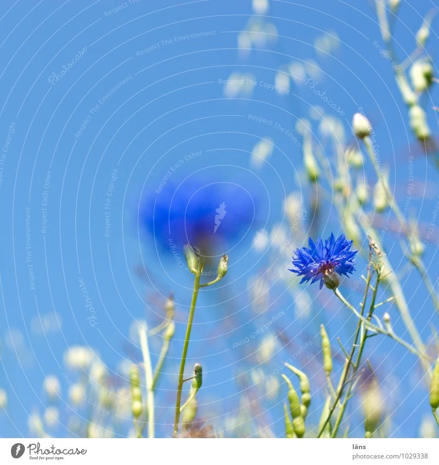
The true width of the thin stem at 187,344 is 2 mm.
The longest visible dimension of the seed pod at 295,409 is 37 mm.
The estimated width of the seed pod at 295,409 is 6 mm.
